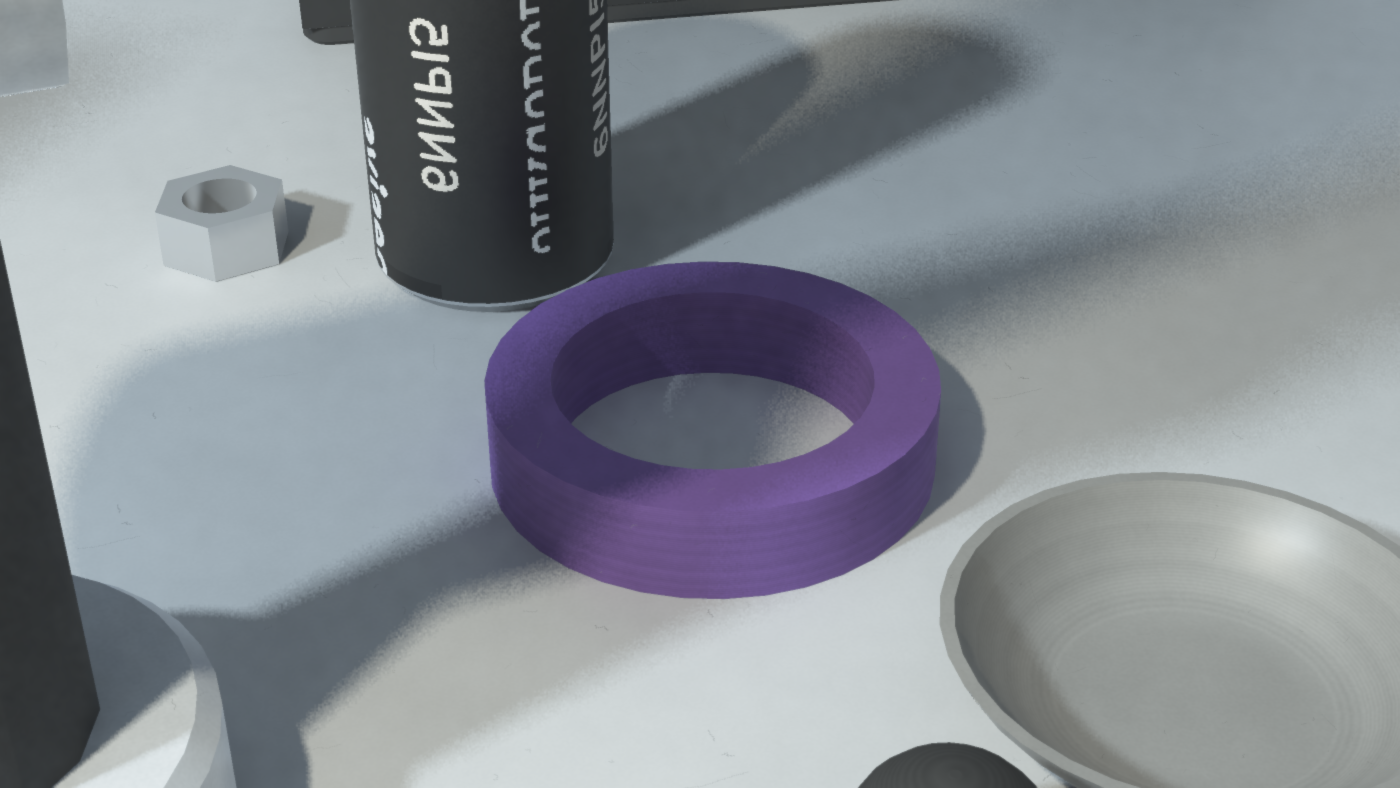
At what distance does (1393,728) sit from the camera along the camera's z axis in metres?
0.412

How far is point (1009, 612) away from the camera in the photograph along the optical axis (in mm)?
439

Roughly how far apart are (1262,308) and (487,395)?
8.51 inches

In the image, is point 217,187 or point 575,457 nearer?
point 575,457

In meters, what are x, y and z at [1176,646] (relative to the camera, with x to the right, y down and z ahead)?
(0.100, 0.053, 0.441)

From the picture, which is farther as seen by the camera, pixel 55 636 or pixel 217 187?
pixel 217 187

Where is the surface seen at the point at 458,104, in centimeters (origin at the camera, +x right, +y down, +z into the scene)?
(-6.0, -7.2, 52.4)

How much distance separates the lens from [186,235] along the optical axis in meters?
0.571

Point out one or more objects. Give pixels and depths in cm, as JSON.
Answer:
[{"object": "bowl", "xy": [1183, 635], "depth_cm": 44.4}]

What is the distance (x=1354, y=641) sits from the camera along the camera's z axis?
1.427ft

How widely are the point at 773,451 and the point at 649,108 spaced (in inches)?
7.57

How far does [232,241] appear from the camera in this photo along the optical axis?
0.571 metres

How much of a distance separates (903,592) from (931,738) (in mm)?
47

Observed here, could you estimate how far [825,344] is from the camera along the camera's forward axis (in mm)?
517

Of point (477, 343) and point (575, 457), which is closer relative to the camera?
point (575, 457)

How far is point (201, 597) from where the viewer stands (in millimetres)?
461

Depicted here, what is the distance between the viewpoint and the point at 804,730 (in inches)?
16.75
